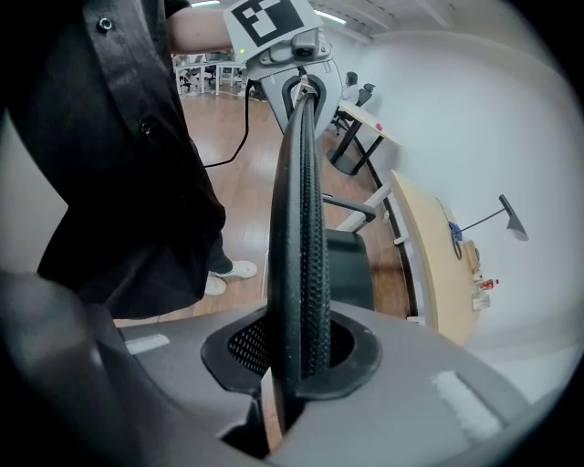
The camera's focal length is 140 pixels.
**Does pixel (255, 201) appear closer to the camera than pixel (420, 245) in this picture? Return a boolean.**
false

**Which one is closer to the lens, pixel (213, 140) or pixel (368, 143), in this image?**
pixel (213, 140)

**Which of pixel (384, 211) and pixel (414, 233) is the camera farther from?**
pixel (384, 211)

**Check whether the distance from the camera to pixel (340, 212) is below 3 m. Return a boolean.**
true

**How much distance lies between pixel (368, 143) and pixel (414, 233), point to point?**
2.51 m

**Please estimate how far pixel (340, 212) lies from pixel (420, 245).**
1.03 m

